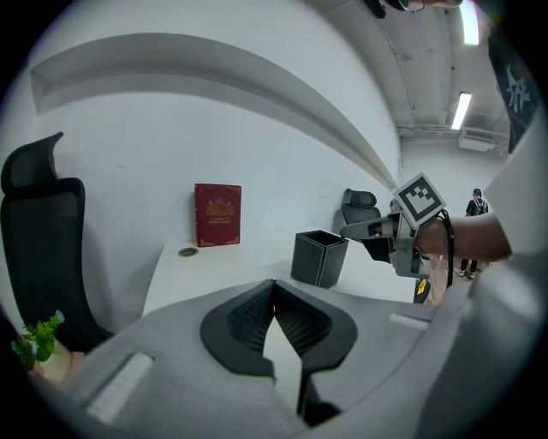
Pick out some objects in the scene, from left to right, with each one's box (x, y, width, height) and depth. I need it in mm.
- dark red book: [194, 183, 47, 64], 425 mm
- black office chair: [342, 189, 39, 36], 1008 mm

